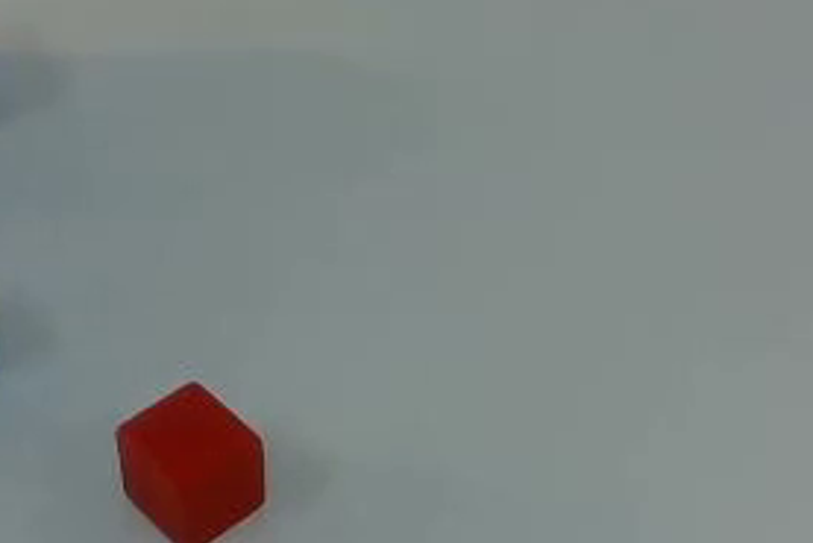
<question>Would a 2.1 cm gap between the fingers be too small for the red block at (x=189, y=453)?</question>
<answer>yes</answer>
<question>Identify the direction, left or right, in which the red block at (x=189, y=453) must move to be horizontally centred in the picture.</question>
<answer>right</answer>
